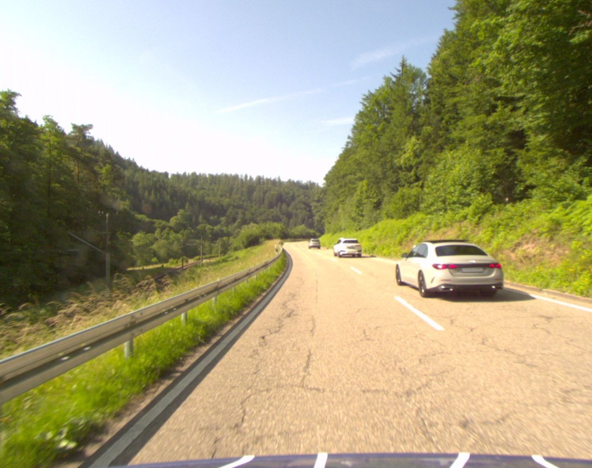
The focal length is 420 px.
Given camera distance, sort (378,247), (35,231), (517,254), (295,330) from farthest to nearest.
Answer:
(35,231) → (378,247) → (517,254) → (295,330)

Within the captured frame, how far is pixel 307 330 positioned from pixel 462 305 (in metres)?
3.06

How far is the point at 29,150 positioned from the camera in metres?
53.5

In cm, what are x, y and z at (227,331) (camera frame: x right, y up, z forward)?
(-125, -187, 807)

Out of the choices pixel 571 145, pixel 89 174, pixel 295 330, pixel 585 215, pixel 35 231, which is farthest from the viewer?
pixel 89 174

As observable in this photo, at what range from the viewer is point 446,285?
27.8 feet

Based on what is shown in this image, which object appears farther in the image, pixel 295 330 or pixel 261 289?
pixel 261 289

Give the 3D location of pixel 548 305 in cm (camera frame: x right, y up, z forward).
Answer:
(603, -171, 948)

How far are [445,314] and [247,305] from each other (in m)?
4.91

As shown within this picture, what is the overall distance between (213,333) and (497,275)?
18.0ft

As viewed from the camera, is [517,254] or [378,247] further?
[378,247]

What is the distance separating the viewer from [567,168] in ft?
59.2

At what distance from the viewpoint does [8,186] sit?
138 ft

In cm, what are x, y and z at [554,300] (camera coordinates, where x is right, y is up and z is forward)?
(657, -167, 1006)

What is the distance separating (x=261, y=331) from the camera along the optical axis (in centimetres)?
799

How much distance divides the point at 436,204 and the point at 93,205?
65683mm

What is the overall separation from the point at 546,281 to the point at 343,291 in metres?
5.86

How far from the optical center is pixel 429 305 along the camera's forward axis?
1006 centimetres

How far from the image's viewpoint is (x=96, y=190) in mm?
77506

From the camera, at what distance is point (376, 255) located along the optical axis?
3649 cm

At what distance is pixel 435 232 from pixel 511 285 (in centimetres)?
2025

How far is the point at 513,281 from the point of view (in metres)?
7.96

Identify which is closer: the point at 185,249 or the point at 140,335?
the point at 140,335
